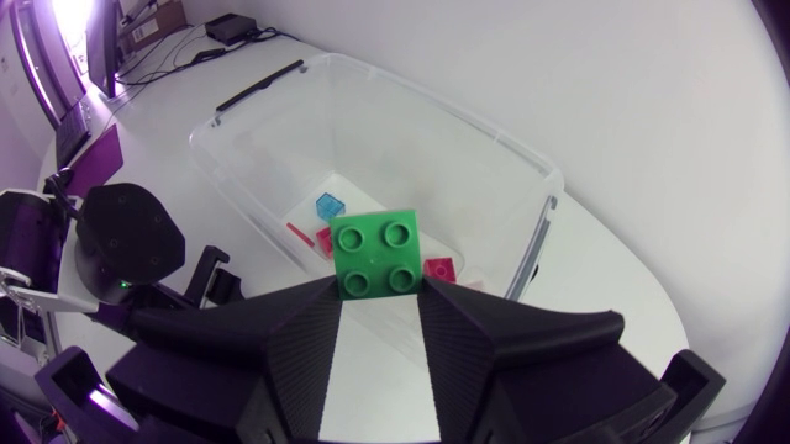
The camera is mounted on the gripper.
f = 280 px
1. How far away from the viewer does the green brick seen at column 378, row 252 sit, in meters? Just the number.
0.102
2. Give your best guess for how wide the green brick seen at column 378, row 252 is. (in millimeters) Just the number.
32
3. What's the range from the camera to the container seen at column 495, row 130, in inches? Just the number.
8.8
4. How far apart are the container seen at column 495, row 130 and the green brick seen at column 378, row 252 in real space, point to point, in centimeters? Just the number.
17.7
